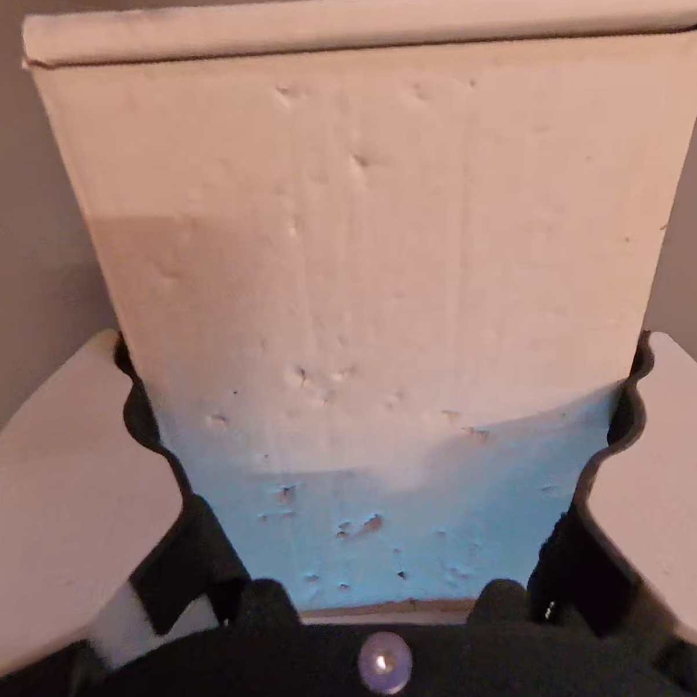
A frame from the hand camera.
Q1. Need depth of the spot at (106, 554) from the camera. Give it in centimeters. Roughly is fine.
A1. 7 centimetres.

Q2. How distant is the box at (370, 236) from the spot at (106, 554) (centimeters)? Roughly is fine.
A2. 6 centimetres.

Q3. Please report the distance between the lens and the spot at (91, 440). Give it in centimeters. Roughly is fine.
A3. 9 centimetres.

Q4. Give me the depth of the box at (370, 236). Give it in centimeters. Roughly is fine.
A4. 8 centimetres.

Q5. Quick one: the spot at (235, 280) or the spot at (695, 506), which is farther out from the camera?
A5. The spot at (235, 280).

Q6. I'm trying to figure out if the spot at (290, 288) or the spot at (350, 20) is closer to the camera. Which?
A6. The spot at (350, 20).

